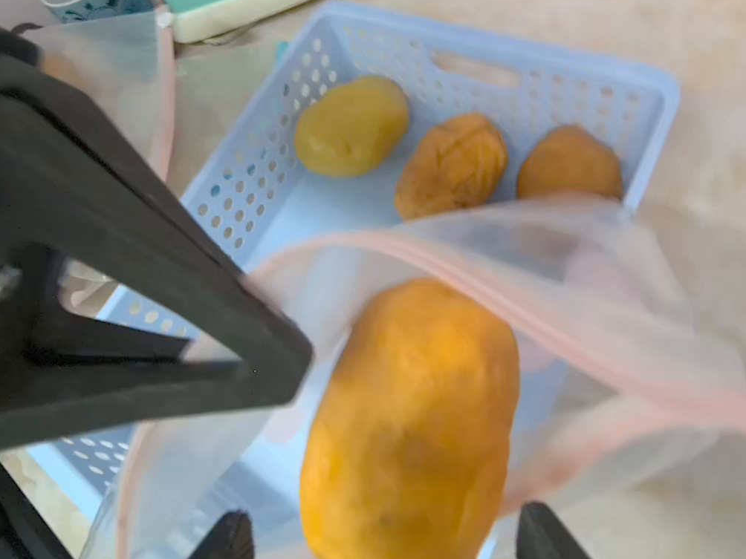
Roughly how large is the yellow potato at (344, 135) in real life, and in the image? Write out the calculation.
Actual size ≈ 8.8 cm
Endpoints: (305, 165), (402, 92)
Apparent size = sqrt((402 - 305)^2 + (165 - 92)^2) = 121 px
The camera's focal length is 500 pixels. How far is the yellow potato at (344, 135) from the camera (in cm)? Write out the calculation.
Distance = focal length * actual size / apparent size = 500 * 8.8 / 121 = 36.4 cm
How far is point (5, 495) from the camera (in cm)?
36.1
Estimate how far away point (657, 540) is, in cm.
25.7
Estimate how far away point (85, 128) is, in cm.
10.5
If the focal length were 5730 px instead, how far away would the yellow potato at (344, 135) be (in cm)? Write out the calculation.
Distance = focal length * actual size / apparent size = 5730 * 8.8 / 121 = 416.7 cm
